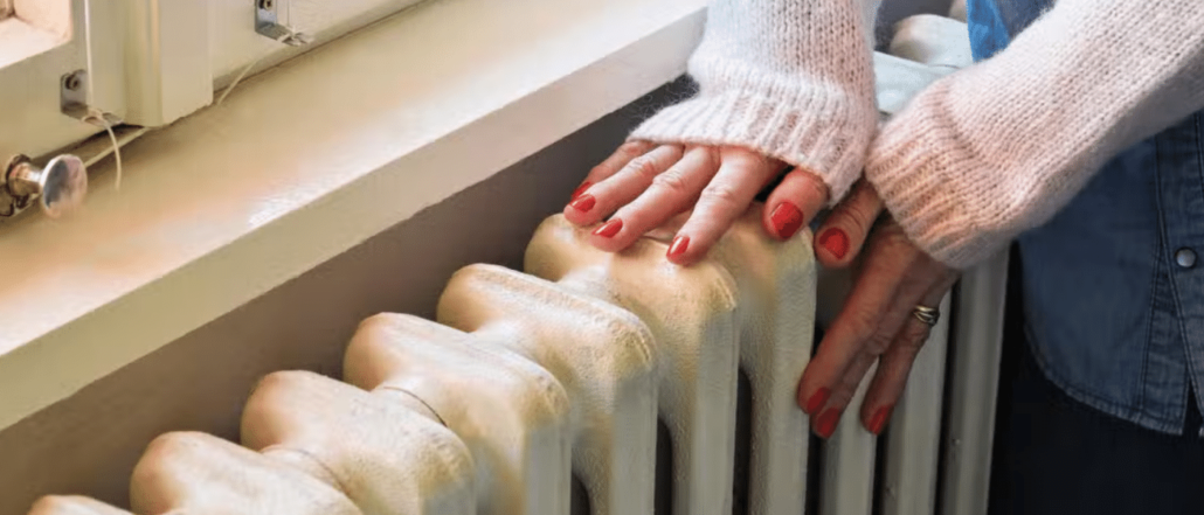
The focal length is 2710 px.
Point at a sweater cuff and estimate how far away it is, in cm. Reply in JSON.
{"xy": [776, 130], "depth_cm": 138.8}
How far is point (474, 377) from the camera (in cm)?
125.9
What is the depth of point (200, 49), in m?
1.30
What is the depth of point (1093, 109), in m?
1.39
